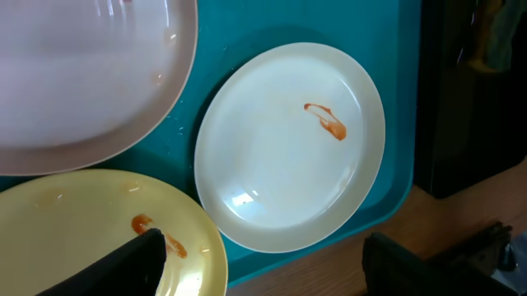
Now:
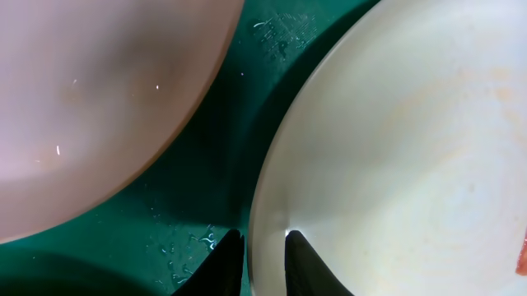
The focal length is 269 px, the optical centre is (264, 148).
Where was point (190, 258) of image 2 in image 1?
[171, 131]
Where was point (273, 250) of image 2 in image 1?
[212, 111]
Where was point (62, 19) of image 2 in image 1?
[76, 12]
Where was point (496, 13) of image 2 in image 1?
out of view
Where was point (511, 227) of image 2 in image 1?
[327, 79]
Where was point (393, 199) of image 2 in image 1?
[263, 74]
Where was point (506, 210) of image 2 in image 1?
[321, 70]
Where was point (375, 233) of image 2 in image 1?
[260, 93]
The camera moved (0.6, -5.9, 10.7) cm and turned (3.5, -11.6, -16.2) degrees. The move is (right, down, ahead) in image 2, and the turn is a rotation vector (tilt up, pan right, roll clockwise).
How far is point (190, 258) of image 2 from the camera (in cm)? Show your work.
Match in image 1: (171, 131)
Lens distortion: small
Without the rotation = (171, 131) rotated by (-3.5, 11.6, 16.2) degrees = (234, 131)
Parallax in y = 131 - 258 = -127 px
Pixels from centre = 131 - 148 = -17 px
Depth = (focal length * move down - pixels from centre * move ahead) / parallax = (269 * (-5.9) - (-17) * 10.7) / (-127) = (-1587.1 - (-181.9)) / (-127) = -1405.2 / (-127) = 11.1 cm
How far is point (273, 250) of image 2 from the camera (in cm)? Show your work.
Match in image 1: (212, 111)
Lens distortion: small
Without the rotation = (212, 111) rotated by (-3.5, 11.6, 16.2) degrees = (276, 123)
Parallax in y = 123 - 250 = -127 px
Pixels from centre = 123 - 148 = -25 px
Depth = (focal length * move down - pixels from centre * move ahead) / parallax = (269 * (-5.9) - (-25) * 10.7) / (-127) = (-1587.1 - (-267.5)) / (-127) = -1319.6 / (-127) = 10.4 cm
